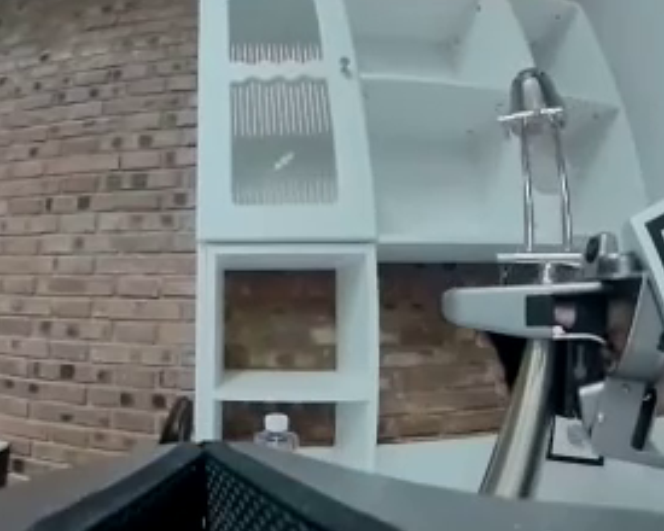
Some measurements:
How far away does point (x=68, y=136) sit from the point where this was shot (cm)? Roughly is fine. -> The depth is 81 cm.
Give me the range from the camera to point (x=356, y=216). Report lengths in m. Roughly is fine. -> Depth: 0.62 m.
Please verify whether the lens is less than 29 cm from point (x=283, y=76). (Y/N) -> N
